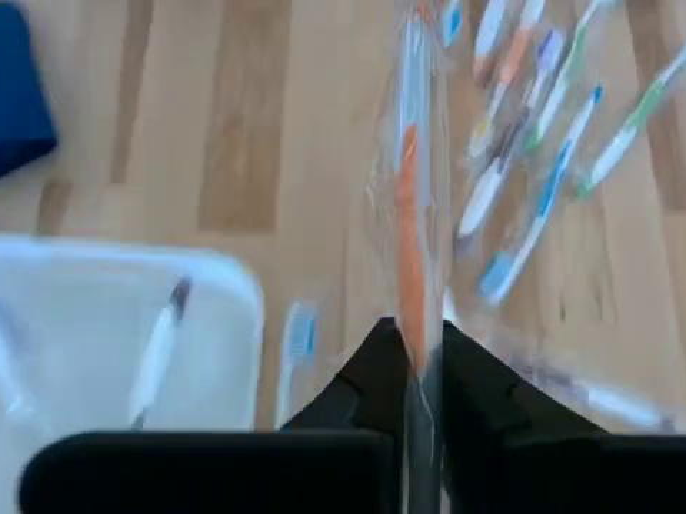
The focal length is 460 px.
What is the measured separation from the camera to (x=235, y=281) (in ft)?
0.666

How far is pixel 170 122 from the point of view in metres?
0.298

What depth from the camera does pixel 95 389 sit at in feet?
0.716

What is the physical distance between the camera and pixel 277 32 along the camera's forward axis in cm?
32.2

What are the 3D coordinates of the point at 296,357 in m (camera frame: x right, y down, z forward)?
(-0.025, 0.056, 0.259)

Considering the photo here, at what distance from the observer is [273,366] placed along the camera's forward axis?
260 millimetres

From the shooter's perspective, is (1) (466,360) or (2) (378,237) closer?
(1) (466,360)

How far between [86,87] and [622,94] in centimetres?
37.1

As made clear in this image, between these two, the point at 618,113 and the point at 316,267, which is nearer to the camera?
the point at 316,267

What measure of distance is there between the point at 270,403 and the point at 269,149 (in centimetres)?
15.4

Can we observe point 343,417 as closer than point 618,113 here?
Yes

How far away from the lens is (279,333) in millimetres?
266

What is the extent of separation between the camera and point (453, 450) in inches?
2.99

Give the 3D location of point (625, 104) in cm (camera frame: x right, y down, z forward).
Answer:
(21.0, -11.3, 33.0)

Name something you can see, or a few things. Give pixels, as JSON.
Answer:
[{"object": "clear wrapper", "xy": [409, 214]}, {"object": "wrapped toothbrush", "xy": [409, 331]}]

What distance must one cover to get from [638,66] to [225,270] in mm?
346

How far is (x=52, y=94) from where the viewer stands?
0.972ft

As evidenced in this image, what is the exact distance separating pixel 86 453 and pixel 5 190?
303mm
